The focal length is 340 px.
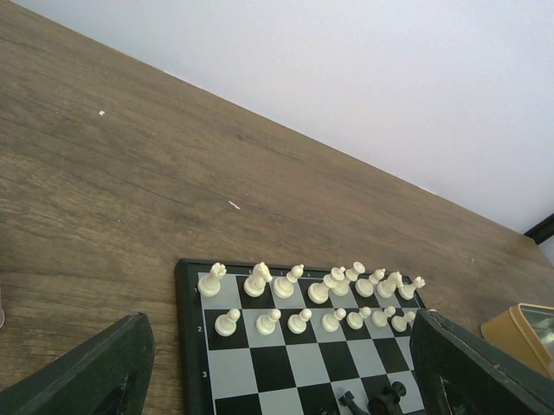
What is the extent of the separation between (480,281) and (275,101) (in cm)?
44.4

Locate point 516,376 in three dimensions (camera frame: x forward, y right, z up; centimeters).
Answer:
(5.8, 4.1, -2.9)

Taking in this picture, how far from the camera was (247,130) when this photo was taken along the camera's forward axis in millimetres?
509

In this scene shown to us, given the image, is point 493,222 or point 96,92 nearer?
point 96,92

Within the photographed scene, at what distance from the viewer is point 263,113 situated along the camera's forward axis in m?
0.599

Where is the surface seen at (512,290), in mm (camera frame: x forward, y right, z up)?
(559, 386, -133)

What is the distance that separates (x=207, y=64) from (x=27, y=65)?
0.243m

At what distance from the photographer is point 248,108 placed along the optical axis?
0.592 meters

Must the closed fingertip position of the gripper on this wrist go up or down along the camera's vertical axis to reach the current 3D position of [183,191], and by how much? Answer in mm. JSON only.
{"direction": "up", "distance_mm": 55}

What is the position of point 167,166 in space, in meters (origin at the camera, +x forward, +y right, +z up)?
(0.371, -0.124, 0.048)

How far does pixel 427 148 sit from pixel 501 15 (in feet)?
0.772

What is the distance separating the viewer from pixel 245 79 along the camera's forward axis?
1.825 ft

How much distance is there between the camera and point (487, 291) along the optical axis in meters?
0.515

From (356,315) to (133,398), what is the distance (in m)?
0.259

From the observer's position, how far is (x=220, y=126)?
478 mm

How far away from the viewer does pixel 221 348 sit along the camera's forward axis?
24.1 cm

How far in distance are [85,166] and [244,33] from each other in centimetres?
32.4

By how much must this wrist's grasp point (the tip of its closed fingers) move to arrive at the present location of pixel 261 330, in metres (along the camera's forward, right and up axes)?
(0.167, -0.015, -0.058)

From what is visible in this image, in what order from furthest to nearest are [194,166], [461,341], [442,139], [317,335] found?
[442,139]
[194,166]
[317,335]
[461,341]

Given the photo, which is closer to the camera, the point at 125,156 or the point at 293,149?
the point at 125,156

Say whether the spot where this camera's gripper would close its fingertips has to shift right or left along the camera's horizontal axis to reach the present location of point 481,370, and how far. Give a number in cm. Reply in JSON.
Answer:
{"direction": "right", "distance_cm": 3.7}

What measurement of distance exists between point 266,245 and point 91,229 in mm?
164

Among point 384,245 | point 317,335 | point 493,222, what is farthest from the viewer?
point 493,222

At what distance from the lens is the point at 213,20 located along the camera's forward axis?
496 mm

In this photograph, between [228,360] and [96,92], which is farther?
[96,92]

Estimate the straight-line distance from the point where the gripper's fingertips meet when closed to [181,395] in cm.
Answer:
16.9

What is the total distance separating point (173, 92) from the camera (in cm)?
48.3
